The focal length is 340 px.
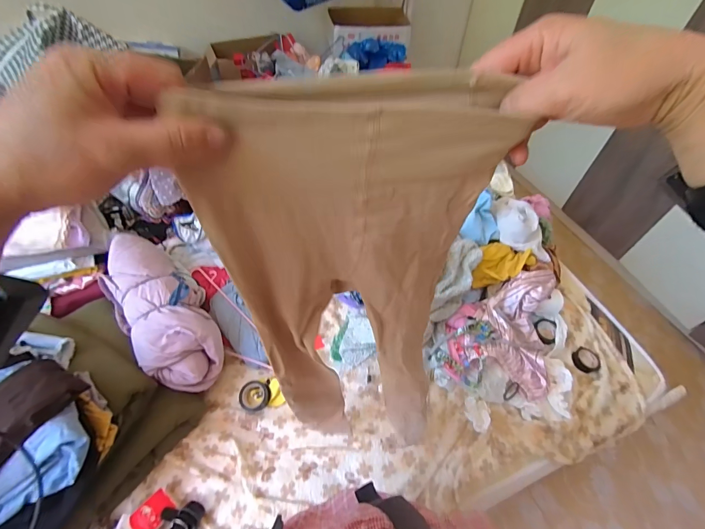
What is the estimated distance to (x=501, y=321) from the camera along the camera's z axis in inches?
34.47

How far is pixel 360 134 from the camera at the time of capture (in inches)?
8.75

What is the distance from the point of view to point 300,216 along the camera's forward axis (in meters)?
0.268

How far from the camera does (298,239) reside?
28.1 centimetres

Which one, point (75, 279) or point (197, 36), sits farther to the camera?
point (197, 36)

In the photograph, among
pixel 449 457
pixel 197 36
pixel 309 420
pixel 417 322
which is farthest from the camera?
pixel 197 36

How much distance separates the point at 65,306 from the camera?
35.82 inches

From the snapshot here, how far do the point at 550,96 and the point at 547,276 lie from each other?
839mm

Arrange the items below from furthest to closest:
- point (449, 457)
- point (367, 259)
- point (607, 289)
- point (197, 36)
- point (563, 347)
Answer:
point (607, 289)
point (197, 36)
point (563, 347)
point (449, 457)
point (367, 259)

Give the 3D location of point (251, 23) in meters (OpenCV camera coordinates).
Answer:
(-0.435, -1.044, 1.474)

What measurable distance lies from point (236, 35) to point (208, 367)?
4.637 ft

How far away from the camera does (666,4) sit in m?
1.174

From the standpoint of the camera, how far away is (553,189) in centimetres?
183.3

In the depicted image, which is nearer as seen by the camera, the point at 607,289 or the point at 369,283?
the point at 369,283

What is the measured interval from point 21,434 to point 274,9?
1.690m

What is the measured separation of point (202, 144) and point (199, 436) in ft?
2.535

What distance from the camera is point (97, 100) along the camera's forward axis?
176mm

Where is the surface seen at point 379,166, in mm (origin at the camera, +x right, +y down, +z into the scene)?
(19, -70, 242)

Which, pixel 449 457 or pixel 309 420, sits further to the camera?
pixel 449 457

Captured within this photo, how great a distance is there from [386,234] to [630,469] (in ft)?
4.712

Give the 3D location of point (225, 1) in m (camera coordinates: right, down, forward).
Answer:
(-0.513, -1.067, 1.383)

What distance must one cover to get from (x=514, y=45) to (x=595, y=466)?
56.70 inches

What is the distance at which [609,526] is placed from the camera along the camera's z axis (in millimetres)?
1075
